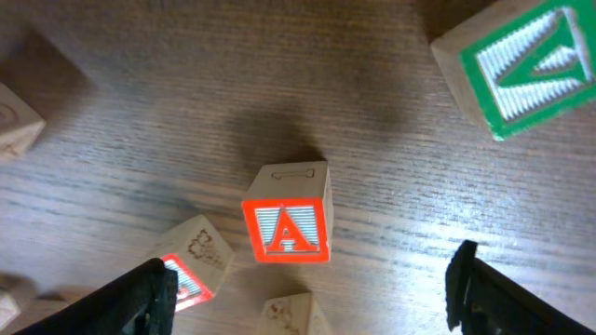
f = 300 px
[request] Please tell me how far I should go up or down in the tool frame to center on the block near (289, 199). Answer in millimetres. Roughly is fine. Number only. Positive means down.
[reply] -16
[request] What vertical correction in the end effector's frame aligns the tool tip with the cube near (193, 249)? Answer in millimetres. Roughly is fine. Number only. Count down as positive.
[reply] 21
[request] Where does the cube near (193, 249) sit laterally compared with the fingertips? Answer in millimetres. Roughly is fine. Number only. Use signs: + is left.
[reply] 47
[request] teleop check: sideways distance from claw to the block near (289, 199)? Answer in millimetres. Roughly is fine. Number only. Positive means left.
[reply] 2
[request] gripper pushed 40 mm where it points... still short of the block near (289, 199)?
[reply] no
